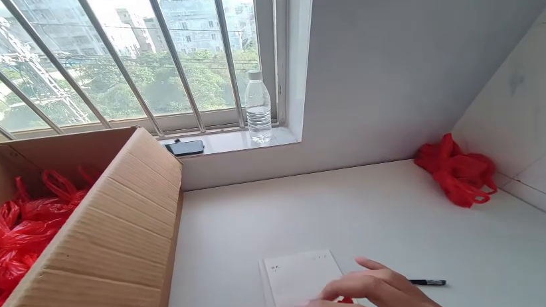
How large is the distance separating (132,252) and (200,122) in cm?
53.2

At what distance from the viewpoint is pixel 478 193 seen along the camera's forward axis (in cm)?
52.9

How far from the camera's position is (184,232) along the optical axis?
570mm

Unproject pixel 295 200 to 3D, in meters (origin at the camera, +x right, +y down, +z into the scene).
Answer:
(0.067, 0.186, 0.607)

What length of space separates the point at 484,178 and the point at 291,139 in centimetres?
56.7

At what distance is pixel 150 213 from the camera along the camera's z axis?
311 millimetres

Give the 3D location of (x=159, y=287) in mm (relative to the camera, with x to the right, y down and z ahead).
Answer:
(-157, 241, 240)

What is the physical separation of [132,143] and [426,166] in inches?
31.51

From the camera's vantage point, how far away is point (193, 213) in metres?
0.583

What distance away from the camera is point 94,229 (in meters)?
0.218

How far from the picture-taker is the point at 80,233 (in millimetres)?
202

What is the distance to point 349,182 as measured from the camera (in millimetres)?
639

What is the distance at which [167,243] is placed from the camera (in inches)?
11.93

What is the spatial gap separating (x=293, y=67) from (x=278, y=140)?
24.5cm

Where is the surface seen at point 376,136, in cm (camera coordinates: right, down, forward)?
(31.9, -6.5, 69.1)

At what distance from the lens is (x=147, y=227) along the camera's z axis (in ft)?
0.941
